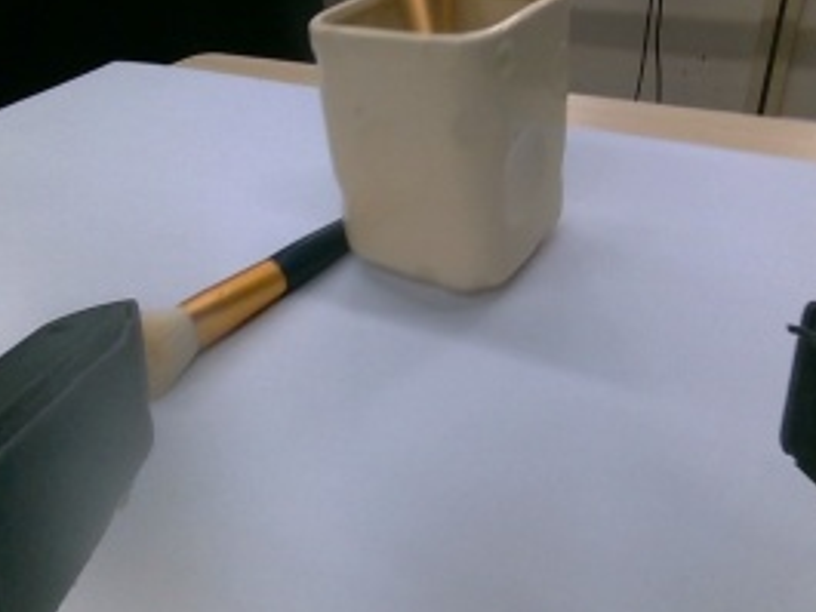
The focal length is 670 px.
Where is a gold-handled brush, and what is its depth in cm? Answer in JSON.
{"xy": [186, 327], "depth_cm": 25.3}
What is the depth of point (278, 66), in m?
0.636
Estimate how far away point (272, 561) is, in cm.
19.0
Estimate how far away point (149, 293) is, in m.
0.307
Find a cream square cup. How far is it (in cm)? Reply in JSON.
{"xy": [444, 103], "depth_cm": 22.6}
